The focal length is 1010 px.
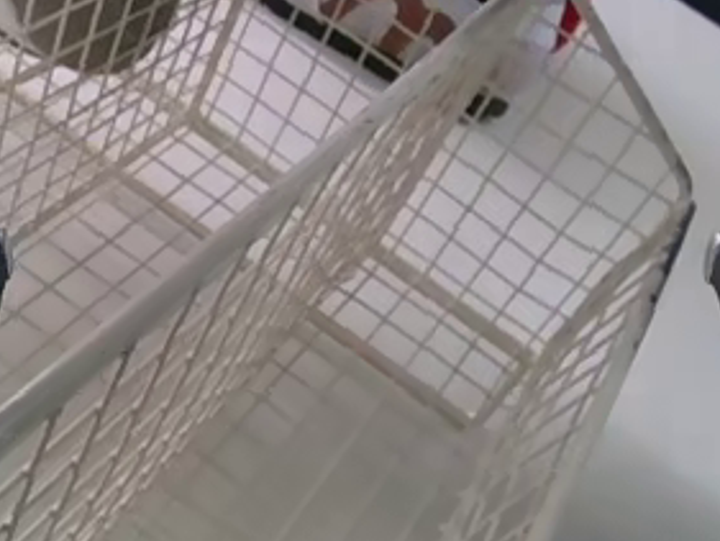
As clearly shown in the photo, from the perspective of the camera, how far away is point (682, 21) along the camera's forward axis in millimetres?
683

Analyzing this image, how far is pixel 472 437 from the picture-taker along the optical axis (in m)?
0.33

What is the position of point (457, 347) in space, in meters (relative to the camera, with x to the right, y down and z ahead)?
(0.033, 0.026, 0.357)

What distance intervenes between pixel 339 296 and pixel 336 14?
0.13 m

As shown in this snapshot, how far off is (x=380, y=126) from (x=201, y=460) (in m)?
0.14

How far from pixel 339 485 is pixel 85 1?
153mm

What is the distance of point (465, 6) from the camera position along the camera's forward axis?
0.43m

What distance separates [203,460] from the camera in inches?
11.08

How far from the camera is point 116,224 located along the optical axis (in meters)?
0.33

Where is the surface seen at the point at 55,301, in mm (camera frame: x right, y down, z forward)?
(-91, 9, 295)

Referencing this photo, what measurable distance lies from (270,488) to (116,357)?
17.2cm

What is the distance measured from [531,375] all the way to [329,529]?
7.9 cm

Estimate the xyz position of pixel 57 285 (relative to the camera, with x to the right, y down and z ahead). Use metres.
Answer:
(-0.091, 0.005, 0.298)

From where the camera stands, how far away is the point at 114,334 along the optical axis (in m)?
0.12

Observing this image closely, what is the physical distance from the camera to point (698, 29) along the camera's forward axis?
68.5 cm

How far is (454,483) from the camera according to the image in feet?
1.04

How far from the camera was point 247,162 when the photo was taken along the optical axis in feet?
1.22

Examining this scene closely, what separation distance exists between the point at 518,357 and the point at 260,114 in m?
0.14
